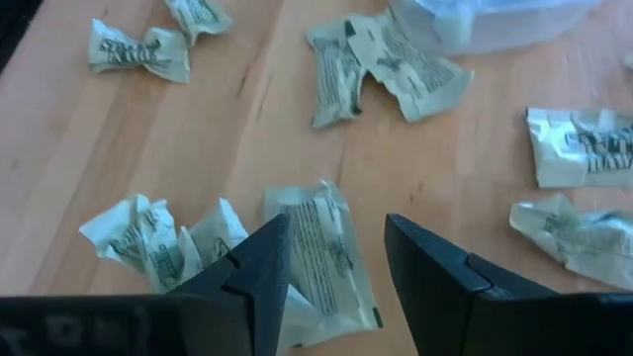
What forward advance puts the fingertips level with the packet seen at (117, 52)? 68 mm
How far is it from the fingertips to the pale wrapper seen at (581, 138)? 99 mm
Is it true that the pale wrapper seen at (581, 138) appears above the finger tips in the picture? yes
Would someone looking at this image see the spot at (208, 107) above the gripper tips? yes
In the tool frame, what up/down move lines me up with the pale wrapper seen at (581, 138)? up by 26 mm
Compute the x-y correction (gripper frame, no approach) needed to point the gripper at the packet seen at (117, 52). left by 105 mm and up by 57 mm
